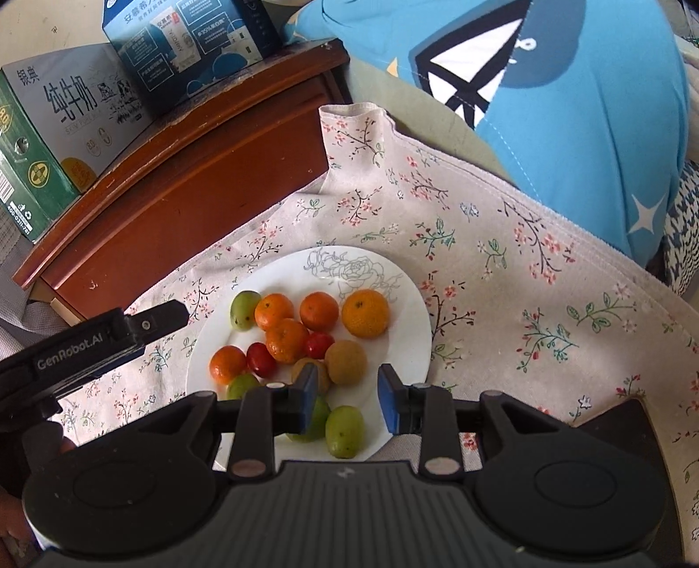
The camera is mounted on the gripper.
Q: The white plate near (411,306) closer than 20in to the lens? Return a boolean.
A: true
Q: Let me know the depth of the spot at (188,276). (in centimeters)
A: Approximately 36.2cm.
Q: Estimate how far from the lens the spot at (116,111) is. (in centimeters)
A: The spot at (116,111) sits about 35.4cm away.
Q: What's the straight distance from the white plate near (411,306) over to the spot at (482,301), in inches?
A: Looks like 2.1in.
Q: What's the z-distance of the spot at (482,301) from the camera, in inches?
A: 8.9in.
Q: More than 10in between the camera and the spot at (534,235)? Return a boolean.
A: false
